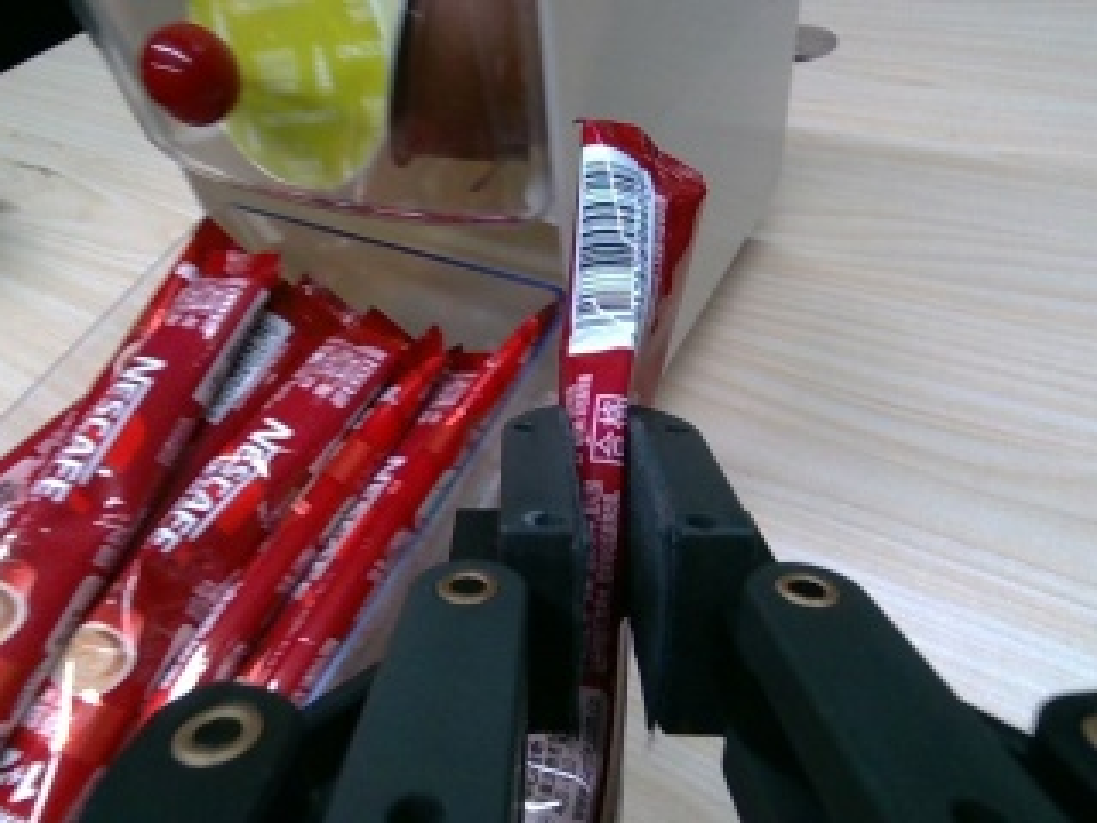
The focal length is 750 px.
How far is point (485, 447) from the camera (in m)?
0.153
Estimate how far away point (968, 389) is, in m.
0.232
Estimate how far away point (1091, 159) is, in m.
0.298
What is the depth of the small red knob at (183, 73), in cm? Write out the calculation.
True span ≈ 1.6 cm
Endpoints: (142, 73), (238, 73)
Apparent span = 238 - 142 = 96 px
Depth = focal length * true span / apparent span = 750 * 1.6 / 96 = 12.5 cm
